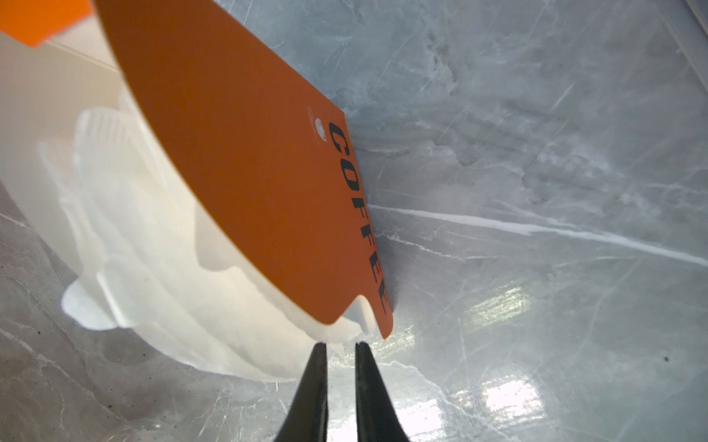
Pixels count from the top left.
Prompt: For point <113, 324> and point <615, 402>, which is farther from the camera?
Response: point <615, 402>

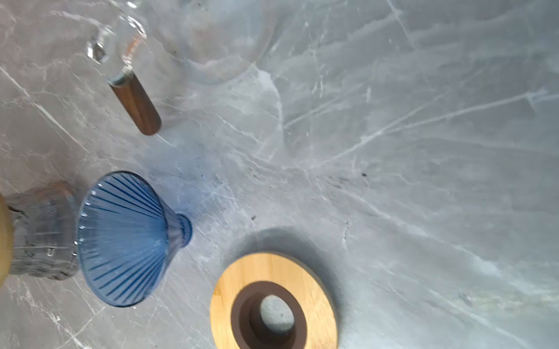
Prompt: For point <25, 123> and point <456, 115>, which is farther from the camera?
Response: point <25, 123>

